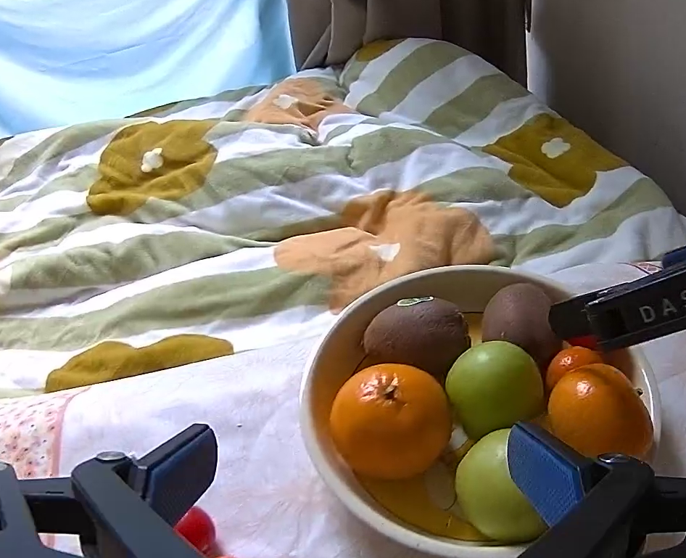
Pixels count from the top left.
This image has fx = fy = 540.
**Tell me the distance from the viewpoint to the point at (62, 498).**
0.088 m.

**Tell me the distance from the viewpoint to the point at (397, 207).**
0.786 m.

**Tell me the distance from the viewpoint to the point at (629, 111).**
1.007 m.

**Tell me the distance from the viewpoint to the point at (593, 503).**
0.079 m.

